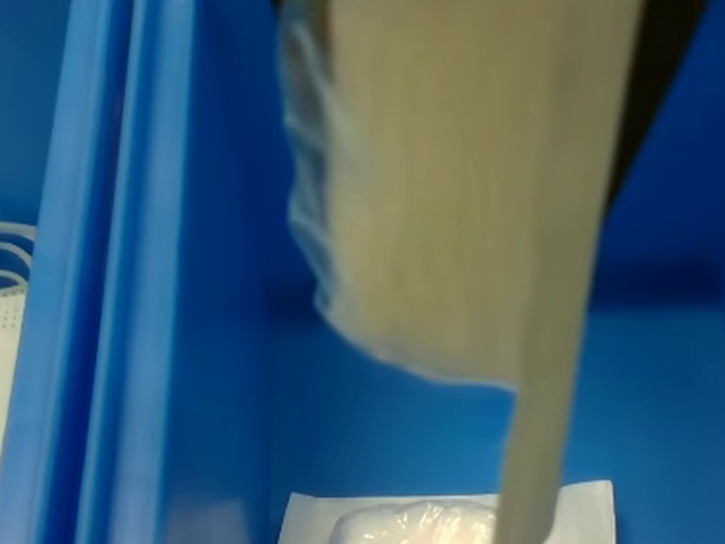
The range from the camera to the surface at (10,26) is 26.1 centimetres.
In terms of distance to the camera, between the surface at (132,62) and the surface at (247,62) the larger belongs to the surface at (247,62).
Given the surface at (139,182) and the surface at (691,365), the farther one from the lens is the surface at (691,365).
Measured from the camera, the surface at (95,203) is 21.3 centimetres away.
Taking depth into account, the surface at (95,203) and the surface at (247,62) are 6.3 centimetres apart.
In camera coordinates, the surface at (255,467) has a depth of 28.1 centimetres.
